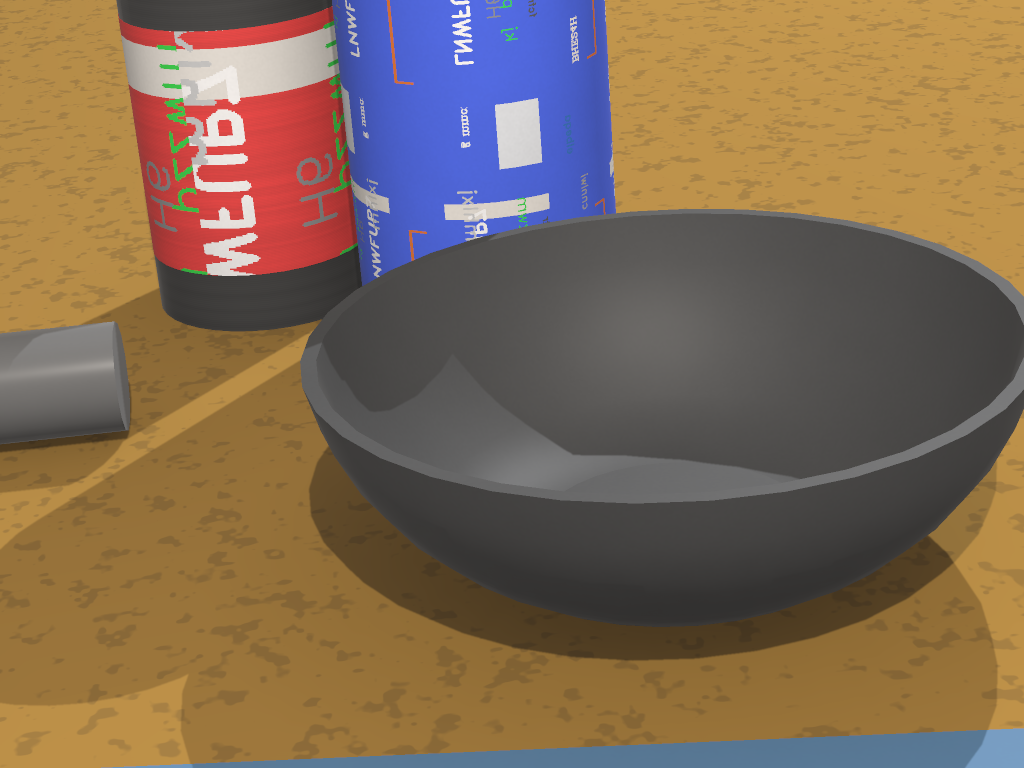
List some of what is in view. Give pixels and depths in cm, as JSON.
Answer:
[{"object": "bowl", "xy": [671, 406], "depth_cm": 43.8}]

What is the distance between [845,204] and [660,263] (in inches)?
5.62

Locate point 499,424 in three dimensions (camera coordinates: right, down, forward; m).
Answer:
(-0.003, 0.008, 0.428)

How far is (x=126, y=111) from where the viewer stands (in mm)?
708

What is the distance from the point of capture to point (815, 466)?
1.369 feet

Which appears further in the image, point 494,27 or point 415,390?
point 494,27

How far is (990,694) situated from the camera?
0.347m

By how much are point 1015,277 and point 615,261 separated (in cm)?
12.5

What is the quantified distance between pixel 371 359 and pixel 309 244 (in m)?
0.108

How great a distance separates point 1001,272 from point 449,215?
0.147 meters

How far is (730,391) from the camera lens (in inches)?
17.20

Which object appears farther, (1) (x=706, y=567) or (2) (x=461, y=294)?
(2) (x=461, y=294)

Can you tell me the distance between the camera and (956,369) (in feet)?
1.321

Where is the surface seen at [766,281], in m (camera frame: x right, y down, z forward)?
(0.054, -0.022, 0.440)

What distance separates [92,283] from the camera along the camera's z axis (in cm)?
55.7

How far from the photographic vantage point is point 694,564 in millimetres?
332

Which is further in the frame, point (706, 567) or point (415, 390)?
point (415, 390)

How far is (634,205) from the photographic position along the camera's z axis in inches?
22.98
